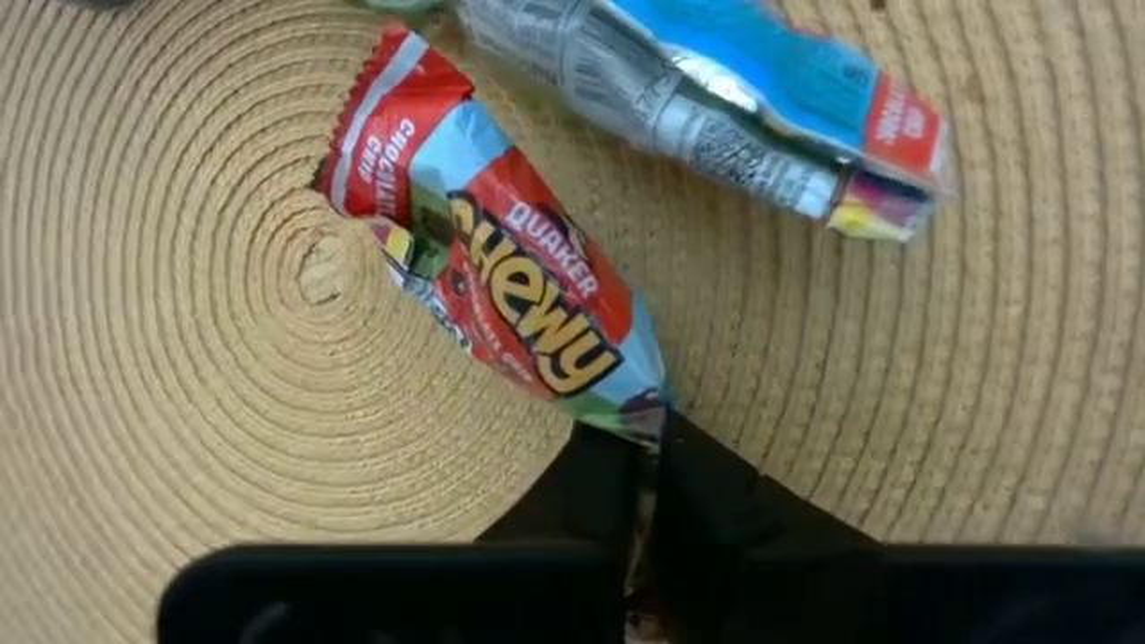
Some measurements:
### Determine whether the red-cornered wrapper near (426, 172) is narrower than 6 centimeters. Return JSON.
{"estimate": true}

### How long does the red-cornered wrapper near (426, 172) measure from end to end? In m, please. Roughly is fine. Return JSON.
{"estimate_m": 0.07}

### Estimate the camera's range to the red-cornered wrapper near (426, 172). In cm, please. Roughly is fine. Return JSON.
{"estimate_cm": 9}

